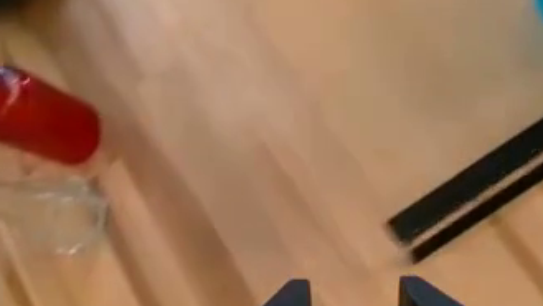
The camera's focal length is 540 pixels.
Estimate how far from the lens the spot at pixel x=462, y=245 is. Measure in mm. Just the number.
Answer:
381
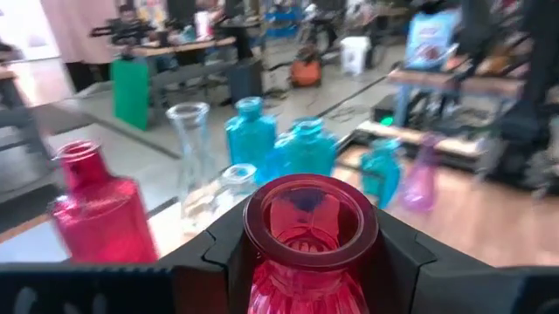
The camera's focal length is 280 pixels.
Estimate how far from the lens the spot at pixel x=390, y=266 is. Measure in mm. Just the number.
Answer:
70
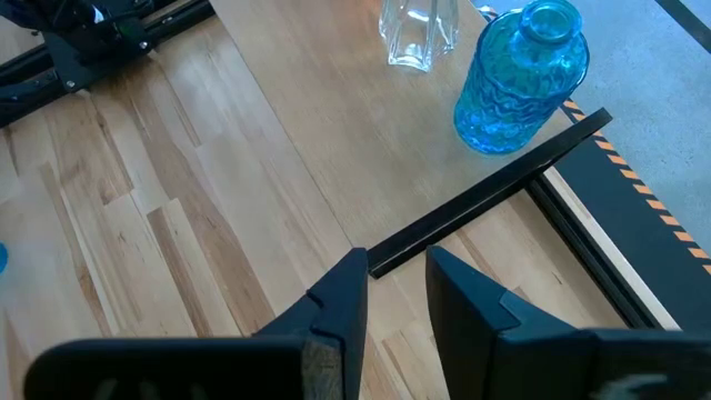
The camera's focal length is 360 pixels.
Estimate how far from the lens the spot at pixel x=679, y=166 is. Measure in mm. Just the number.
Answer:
1239
